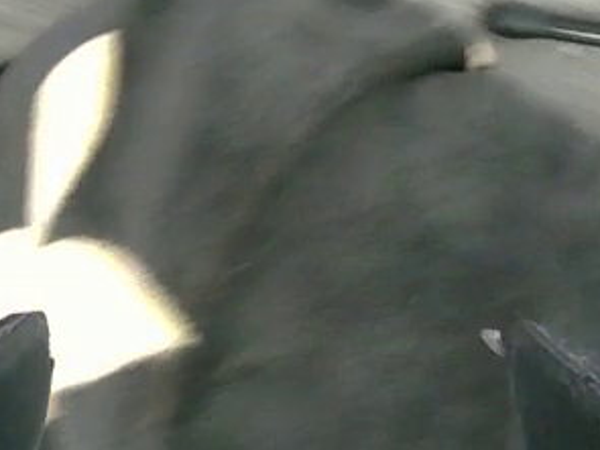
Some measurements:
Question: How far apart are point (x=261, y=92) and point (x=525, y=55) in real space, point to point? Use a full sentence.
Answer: Point (x=261, y=92) and point (x=525, y=55) are 18.6 cm apart.

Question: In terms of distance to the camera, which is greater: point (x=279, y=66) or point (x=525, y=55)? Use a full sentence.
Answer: As for point (x=279, y=66) and point (x=525, y=55), the farther away is point (x=525, y=55).

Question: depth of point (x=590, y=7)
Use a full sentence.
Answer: The depth of point (x=590, y=7) is 45.0 cm.

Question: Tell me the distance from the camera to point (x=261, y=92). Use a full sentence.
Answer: The camera's distance to point (x=261, y=92) comes out to 31.6 cm.

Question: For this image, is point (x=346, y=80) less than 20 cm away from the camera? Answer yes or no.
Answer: No

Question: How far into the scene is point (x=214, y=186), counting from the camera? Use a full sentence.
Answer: Point (x=214, y=186) has a depth from the camera of 30.7 cm.

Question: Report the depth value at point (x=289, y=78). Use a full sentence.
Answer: Point (x=289, y=78) sits 31.9 cm from the camera.

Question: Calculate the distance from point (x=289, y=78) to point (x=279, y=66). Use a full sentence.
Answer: Point (x=289, y=78) and point (x=279, y=66) are 0.6 cm apart.

